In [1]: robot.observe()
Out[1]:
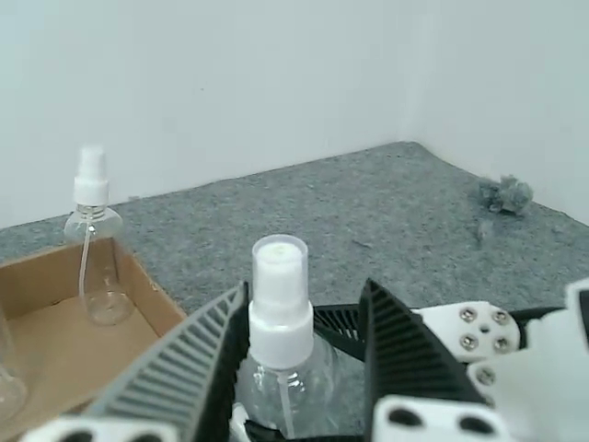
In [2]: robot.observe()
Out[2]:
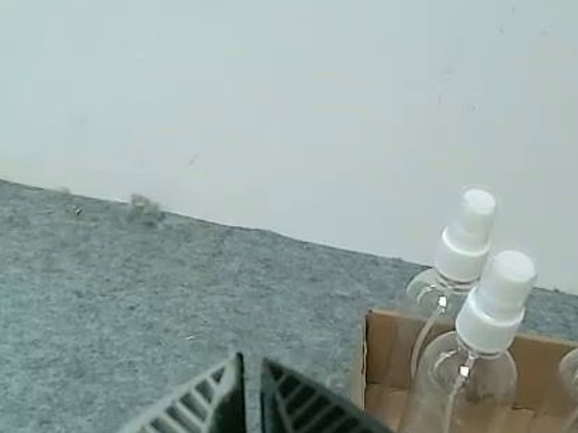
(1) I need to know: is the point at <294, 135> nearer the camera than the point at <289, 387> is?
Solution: No
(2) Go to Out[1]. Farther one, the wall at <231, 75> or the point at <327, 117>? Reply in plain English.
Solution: The point at <327, 117> is more distant.
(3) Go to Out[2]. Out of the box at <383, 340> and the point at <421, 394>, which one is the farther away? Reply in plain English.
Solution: I'd go with the box at <383, 340>.
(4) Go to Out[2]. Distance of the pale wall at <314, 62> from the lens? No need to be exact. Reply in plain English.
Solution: I'd say 46 cm.
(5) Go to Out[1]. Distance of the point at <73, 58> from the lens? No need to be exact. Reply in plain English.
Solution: It's roughly 42 cm from the lens.
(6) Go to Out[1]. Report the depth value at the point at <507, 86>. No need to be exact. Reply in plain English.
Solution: It's about 66 cm away.
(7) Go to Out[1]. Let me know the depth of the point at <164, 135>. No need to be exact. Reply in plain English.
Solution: It's 52 cm away.
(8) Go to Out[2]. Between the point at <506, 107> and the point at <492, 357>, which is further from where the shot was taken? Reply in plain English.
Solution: Probably the point at <506, 107>.
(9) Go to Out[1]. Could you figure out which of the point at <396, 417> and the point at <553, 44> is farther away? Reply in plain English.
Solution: The point at <553, 44> is further away.
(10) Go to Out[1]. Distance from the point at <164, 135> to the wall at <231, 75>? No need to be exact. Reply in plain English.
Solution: Straight line: 12 cm.
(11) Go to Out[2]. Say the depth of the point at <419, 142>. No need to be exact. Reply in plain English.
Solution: Maybe 47 cm.
